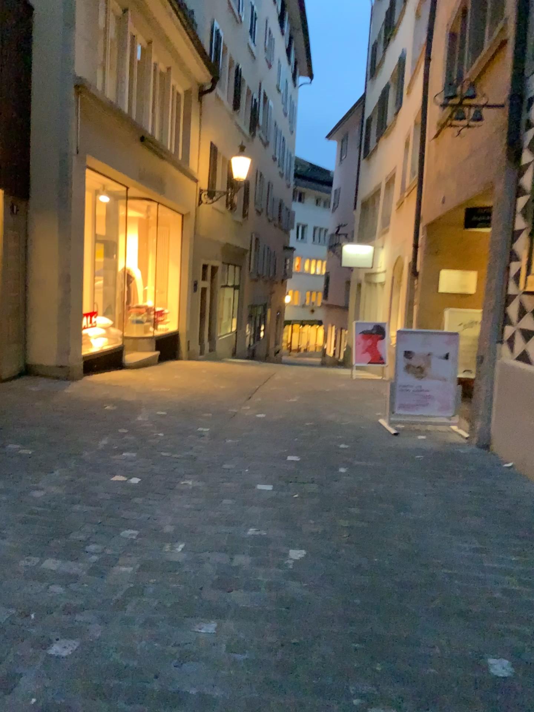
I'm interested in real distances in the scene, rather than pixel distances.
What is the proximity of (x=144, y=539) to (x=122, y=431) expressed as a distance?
2.09 meters

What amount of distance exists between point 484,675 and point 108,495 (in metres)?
2.25

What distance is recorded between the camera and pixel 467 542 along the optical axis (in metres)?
3.08

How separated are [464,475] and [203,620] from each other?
259 cm

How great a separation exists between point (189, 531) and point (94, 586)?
2.25ft

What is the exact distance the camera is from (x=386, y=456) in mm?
4703

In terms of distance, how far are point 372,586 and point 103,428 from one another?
9.96ft

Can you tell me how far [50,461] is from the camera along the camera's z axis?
4.01 meters

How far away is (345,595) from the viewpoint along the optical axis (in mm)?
2477

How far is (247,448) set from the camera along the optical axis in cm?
476

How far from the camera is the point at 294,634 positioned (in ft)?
7.19

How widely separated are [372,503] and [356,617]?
1.33m

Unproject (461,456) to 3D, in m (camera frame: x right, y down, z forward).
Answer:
(1.58, 0.87, 4.77)

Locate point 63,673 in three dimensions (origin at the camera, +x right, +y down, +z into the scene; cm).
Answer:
(-66, 106, 193)

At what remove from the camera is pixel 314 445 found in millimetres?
4969

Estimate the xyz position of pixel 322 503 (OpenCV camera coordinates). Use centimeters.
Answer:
(34, 93, 356)

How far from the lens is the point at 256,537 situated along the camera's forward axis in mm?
3039

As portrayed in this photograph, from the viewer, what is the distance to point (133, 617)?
226 cm
